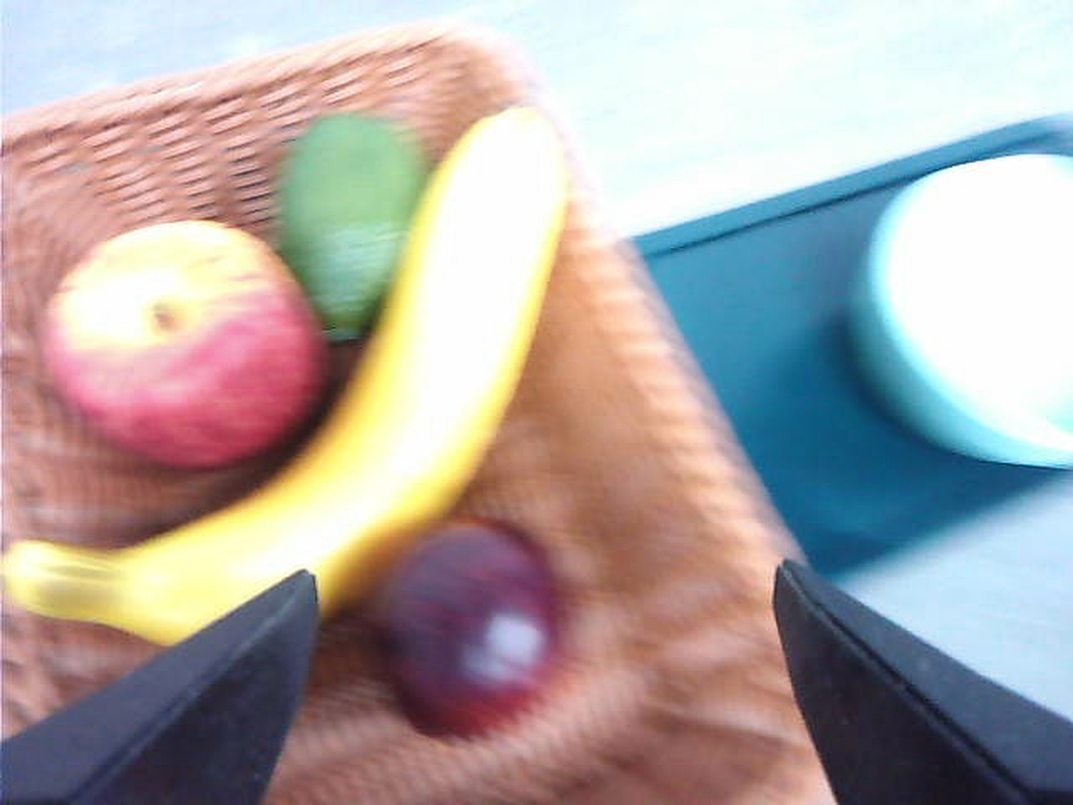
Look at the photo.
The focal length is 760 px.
What does the green fruit seen at <349, 217> measure across?
A: 2.6cm B: 4.3cm
=> B
Please, the length of the green fruit seen at <349, 217>?
A: 6.8cm B: 4.6cm
=> A
What gripper opening do I need for the plum seen at <471, 626>?
A: 4.6cm B: 16.9cm C: 10.9cm D: 7.1cm
=> A
Give the depth of the green fruit seen at <349, 217> relative to the camera.
A: 24.8cm B: 38.3cm
=> A
Please compare the plum seen at <471, 626> and the basket seen at <671, 555> and say which is nearer to the camera.
A: the plum B: the basket
=> A
